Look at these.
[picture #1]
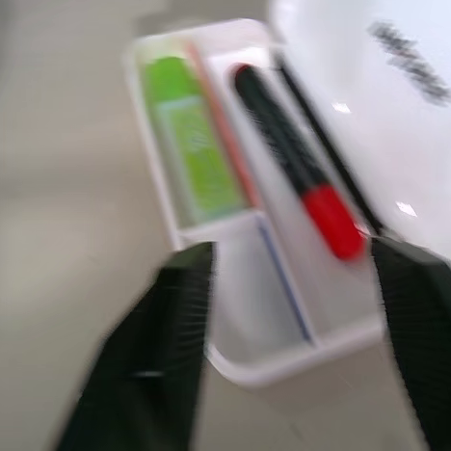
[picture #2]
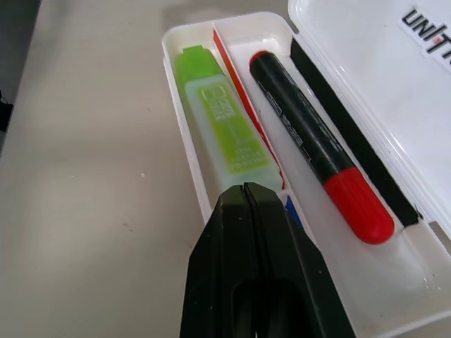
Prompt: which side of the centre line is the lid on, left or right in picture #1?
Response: right

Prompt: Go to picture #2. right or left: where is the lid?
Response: right

